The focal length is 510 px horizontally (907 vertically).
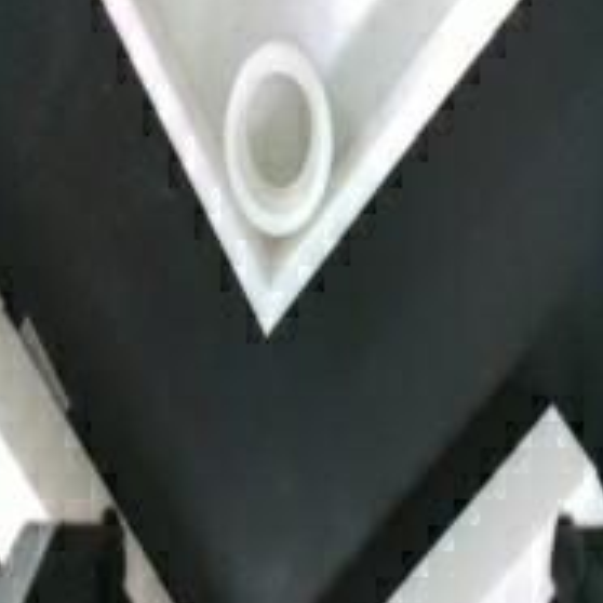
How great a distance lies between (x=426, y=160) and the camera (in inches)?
7.35

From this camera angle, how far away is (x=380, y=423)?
205 millimetres

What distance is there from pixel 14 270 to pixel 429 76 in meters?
0.150

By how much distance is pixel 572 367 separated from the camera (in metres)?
0.203

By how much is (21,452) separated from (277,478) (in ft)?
0.301

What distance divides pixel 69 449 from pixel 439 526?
14.5cm

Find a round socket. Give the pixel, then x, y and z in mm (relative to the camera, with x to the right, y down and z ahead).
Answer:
[280,131], at (-7, -34, 180)

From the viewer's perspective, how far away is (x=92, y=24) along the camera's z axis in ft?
0.570

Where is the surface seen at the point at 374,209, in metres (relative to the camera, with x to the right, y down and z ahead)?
(0.027, -0.019, 0.190)

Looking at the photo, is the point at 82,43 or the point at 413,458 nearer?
the point at 82,43

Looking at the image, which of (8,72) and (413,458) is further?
(413,458)

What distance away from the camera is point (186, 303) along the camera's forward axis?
193 millimetres

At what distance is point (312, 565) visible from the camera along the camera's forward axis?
21.6 centimetres

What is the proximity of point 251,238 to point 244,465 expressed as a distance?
68mm

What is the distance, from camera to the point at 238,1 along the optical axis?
17.3 centimetres

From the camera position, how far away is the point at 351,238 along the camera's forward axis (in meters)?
0.191

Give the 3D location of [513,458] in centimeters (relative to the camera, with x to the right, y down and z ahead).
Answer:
(8.2, 3.4, 19.9)
